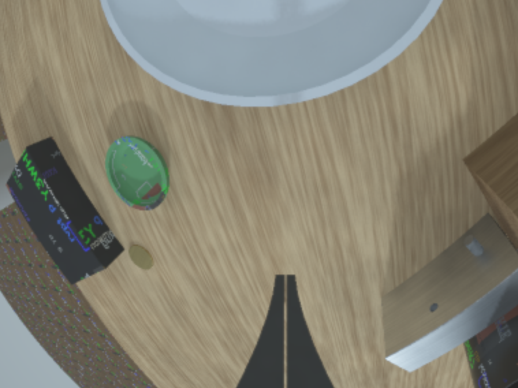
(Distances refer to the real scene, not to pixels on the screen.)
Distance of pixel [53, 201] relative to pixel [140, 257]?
Approximately 8 cm.
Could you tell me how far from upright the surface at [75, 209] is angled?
Approximately 0°.
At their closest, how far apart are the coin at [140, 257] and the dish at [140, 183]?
Approximately 4 cm.
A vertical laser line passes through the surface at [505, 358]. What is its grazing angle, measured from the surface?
Approximately 0°.
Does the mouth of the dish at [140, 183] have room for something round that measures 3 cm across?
Yes.
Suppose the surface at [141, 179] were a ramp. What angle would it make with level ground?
Approximately 0°.
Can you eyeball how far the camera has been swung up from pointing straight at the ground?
Approximately 30°.
